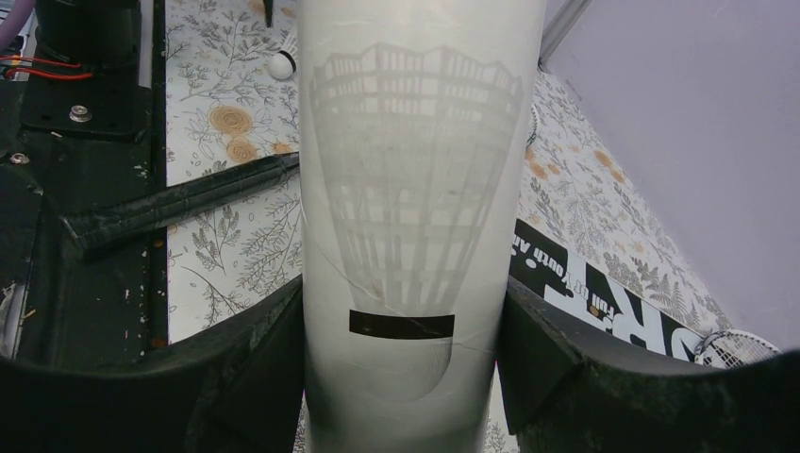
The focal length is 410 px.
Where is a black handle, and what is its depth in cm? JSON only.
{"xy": [101, 228], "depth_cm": 25.8}
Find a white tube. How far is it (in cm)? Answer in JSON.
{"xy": [418, 66], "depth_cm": 8.1}
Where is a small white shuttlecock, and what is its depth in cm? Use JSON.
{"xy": [281, 65], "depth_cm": 44.0}
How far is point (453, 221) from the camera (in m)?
0.091
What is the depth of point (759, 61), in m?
0.564
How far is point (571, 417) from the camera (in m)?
0.075
